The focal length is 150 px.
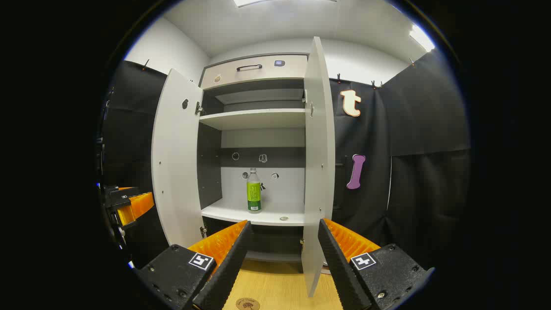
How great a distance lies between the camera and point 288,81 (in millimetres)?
548

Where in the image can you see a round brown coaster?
[248, 304]

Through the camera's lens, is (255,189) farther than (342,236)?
Yes

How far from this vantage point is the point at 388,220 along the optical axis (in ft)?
2.674

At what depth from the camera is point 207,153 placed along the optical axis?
2.296 feet

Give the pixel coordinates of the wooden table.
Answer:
[282,292]

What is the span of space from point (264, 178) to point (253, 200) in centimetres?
20.8

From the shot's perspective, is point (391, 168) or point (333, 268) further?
point (391, 168)

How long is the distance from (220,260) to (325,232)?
0.311 feet

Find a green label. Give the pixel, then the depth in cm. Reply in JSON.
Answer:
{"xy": [254, 191], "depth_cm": 62.6}

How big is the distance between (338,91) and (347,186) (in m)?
0.841

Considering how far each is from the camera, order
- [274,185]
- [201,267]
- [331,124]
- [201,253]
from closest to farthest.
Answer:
[201,267] → [201,253] → [331,124] → [274,185]

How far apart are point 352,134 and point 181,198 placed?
1.117 meters

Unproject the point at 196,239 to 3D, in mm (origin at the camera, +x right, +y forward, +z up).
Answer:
(-359, 479, -405)

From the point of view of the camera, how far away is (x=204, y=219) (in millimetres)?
592

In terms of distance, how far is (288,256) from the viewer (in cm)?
49.4

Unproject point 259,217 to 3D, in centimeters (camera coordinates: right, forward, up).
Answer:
(-6.6, 55.9, -28.7)

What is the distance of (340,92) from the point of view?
100.0 cm

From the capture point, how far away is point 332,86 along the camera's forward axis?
1.009 meters

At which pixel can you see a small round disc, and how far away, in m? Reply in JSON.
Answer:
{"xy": [284, 218], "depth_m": 0.548}

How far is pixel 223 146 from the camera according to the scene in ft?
2.804

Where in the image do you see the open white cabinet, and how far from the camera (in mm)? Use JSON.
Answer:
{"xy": [257, 117], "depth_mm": 583}
